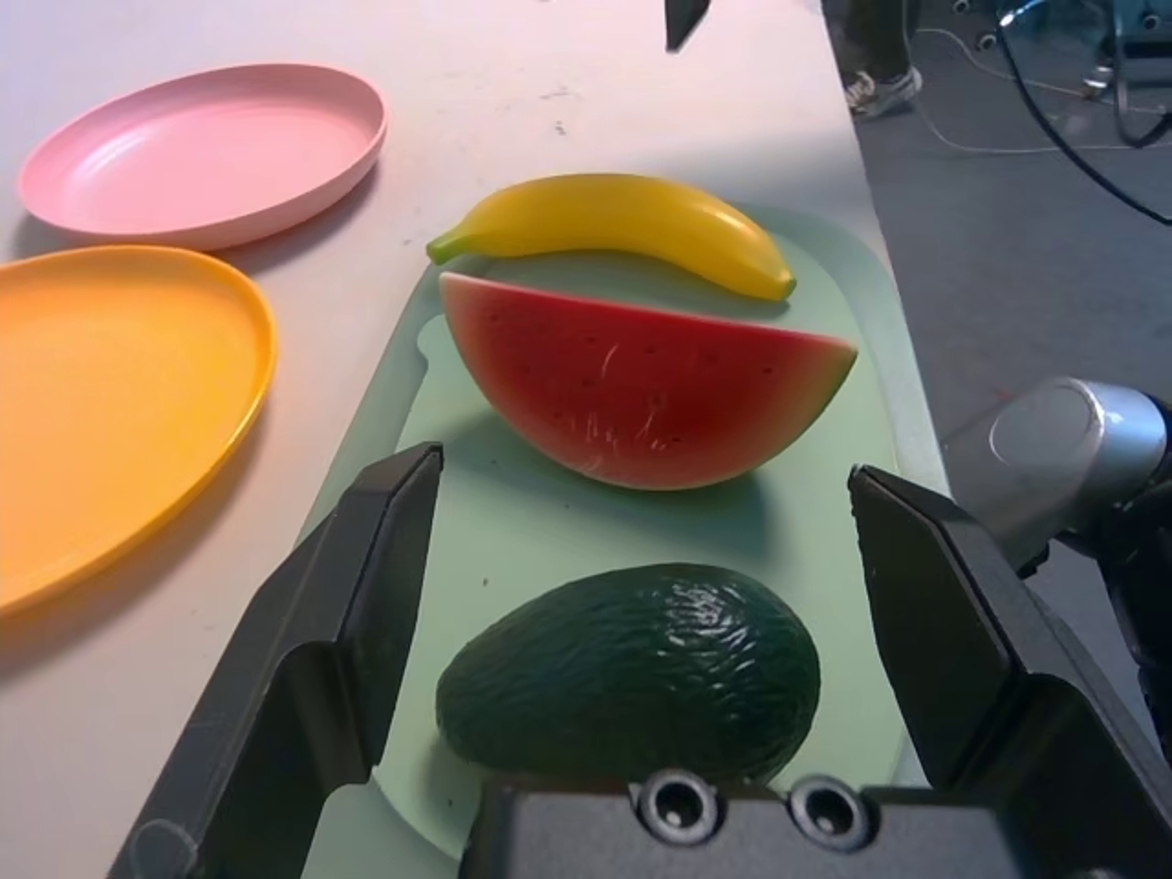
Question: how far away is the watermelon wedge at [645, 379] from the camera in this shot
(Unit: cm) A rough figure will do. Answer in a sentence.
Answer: The range from the camera to the watermelon wedge at [645, 379] is 22 centimetres.

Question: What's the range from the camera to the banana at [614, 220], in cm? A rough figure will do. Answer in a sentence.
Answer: Looking through the camera, the banana at [614, 220] is about 34 centimetres away.

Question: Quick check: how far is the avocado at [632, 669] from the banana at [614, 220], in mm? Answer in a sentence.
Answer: distance from the avocado at [632, 669] to the banana at [614, 220] is roughly 240 millimetres

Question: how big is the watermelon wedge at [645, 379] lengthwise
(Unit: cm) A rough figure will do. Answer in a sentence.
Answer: Taking its longest dimension, the watermelon wedge at [645, 379] measures about 11 centimetres.

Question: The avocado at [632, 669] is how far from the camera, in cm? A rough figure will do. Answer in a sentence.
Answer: Relative to the camera, the avocado at [632, 669] sits at a depth of 15 centimetres.

